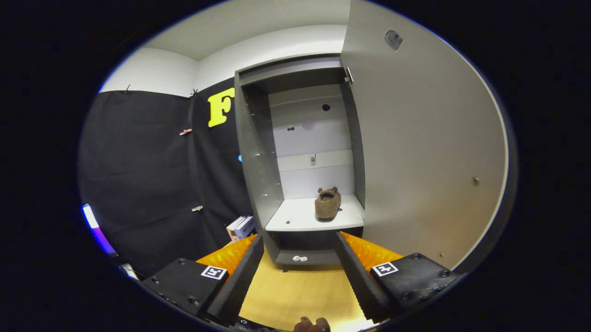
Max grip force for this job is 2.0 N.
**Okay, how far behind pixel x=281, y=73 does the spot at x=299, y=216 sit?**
The spot at x=299, y=216 is 0.167 metres farther back.

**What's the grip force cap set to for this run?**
The grip force cap is 2.0 N.

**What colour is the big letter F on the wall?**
The letter F is yellow.

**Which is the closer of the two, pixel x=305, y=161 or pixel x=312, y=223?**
Pixel x=312, y=223 is closest.

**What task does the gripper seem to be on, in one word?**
Storing

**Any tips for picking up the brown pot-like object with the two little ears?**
Grip gently around the body, not the ears.

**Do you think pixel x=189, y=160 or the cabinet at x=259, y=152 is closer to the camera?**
The cabinet at x=259, y=152 sits closer.

